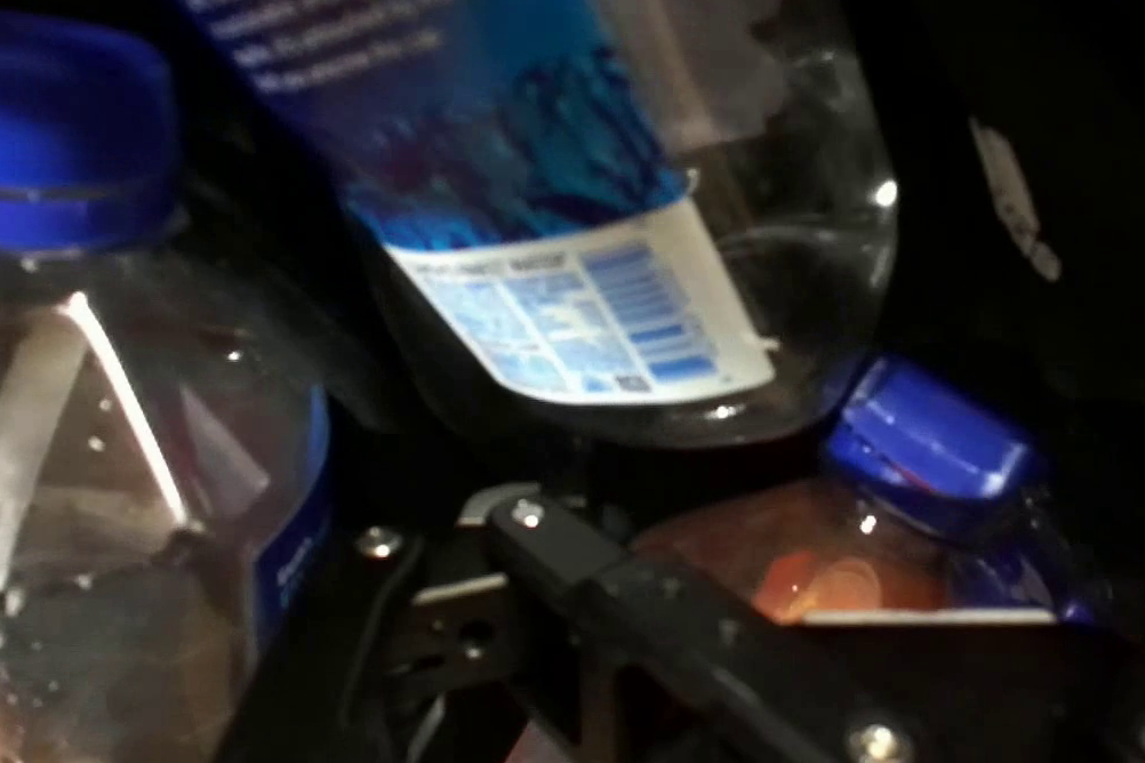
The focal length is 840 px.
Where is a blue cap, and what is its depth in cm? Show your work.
Position in the image: (45, 129)
Edge pixels: (62, 19), (62, 257)
Size in pixels = 257 − 19 = 238 px
True size ≈ 2.7 cm
Depth = focal length × true size ÷ size in pixels = 840 × 2.7 ÷ 238 = 9.5 cm
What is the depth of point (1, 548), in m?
0.10
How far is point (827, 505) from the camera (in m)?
0.15
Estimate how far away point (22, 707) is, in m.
0.11
